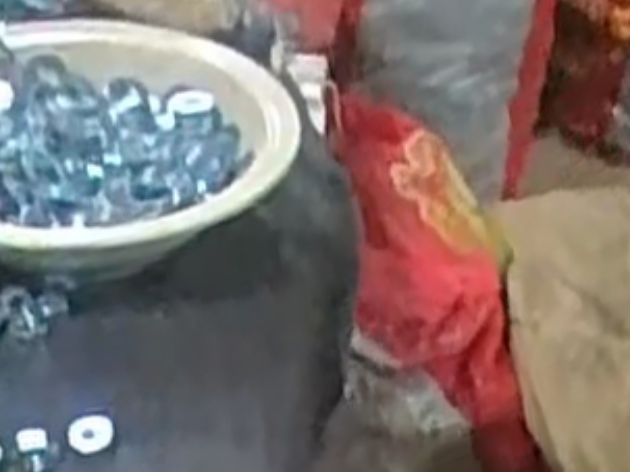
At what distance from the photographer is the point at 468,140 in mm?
1297

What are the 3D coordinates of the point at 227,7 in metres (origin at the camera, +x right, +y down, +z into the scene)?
(-0.049, -0.129, 0.848)

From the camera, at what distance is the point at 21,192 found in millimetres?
592

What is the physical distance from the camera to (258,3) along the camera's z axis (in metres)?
0.87

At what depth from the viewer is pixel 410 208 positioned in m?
0.91

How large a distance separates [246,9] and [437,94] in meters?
0.43

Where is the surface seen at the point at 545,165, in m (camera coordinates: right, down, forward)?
(0.260, -0.079, 1.682)

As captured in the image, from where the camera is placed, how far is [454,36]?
49.80 inches

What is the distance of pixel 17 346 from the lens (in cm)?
54.9

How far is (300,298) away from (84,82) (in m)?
0.15

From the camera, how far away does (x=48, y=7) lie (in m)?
0.75

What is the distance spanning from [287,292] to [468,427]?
26.1 cm

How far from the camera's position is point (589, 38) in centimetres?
175.7

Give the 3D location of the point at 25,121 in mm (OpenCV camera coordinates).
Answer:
(-123, -49, 644)

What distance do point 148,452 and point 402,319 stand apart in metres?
0.34

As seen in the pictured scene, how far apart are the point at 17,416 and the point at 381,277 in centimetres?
34.5

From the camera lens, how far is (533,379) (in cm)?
84.4
